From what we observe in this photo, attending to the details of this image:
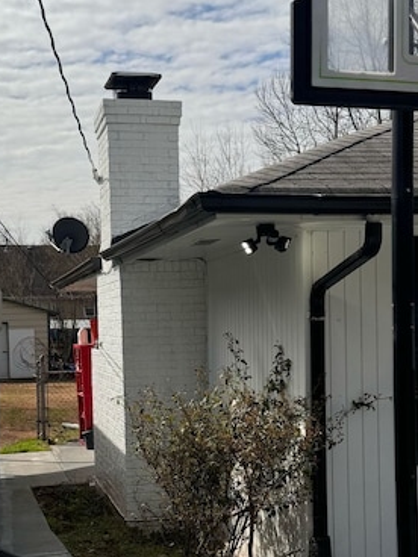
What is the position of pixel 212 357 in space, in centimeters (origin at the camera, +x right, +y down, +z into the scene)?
(3, 75, 884)

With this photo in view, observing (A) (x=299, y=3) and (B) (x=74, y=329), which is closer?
(A) (x=299, y=3)

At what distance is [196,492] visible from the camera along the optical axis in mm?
6163

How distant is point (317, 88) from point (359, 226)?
2340 millimetres

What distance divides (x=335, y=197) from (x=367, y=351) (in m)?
1.22

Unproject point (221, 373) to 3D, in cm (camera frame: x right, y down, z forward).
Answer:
(11, 83, 823)

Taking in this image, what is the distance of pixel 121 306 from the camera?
9081mm

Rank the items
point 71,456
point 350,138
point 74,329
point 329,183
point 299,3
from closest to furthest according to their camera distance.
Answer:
point 299,3, point 329,183, point 350,138, point 71,456, point 74,329

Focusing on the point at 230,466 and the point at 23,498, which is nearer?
the point at 230,466

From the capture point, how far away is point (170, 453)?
6.22m

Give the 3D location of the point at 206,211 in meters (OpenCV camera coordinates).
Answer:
(-0.01, -0.38, 5.47)

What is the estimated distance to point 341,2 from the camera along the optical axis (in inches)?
164

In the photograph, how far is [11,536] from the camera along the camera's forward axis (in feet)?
27.6

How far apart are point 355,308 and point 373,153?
1.21 metres

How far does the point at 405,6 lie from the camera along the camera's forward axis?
431cm

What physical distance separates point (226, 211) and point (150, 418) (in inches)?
71.7

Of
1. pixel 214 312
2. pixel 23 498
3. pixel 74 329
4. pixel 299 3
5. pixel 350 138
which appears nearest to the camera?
pixel 299 3

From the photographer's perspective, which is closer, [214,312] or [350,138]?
[350,138]

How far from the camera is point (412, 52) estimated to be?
4.19 metres

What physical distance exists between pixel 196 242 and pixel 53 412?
44.9ft

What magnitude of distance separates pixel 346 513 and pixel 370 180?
2.15 metres

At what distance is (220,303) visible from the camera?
336 inches

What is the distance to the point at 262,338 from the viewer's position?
7.13m
